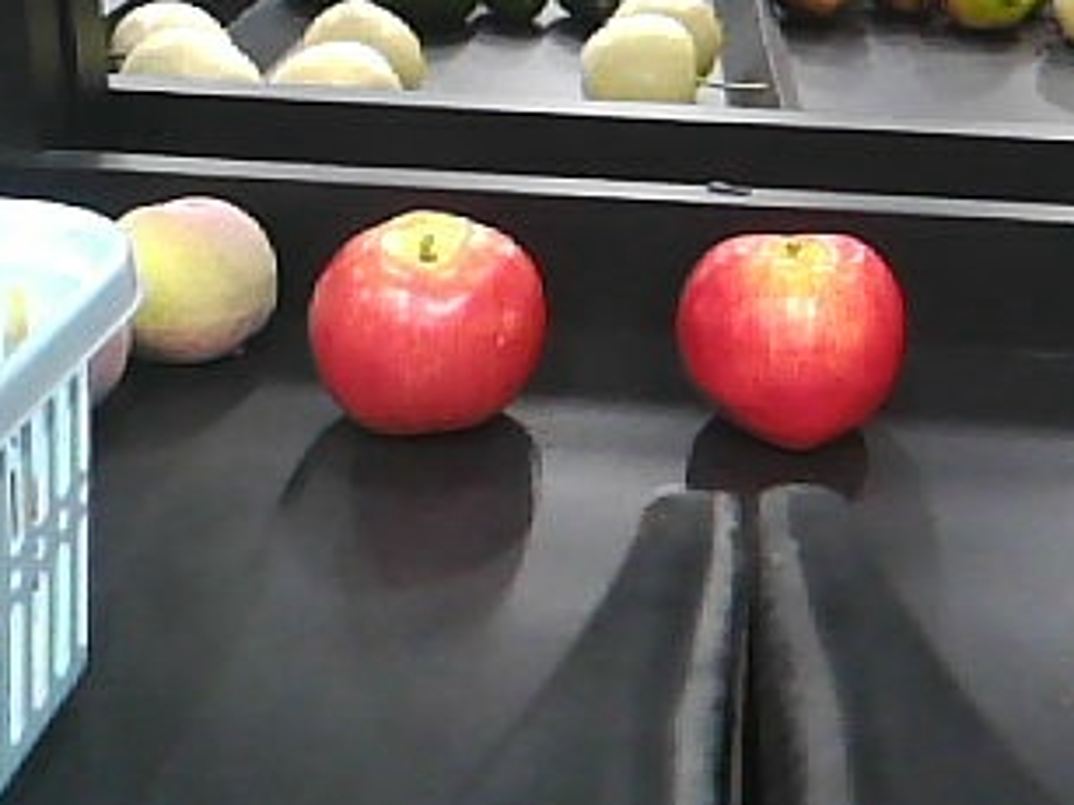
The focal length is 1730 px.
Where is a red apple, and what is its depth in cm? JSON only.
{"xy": [788, 320], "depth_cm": 71.1}
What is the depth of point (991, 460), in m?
0.749
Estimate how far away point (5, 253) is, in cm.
54.7
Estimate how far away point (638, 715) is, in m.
0.086
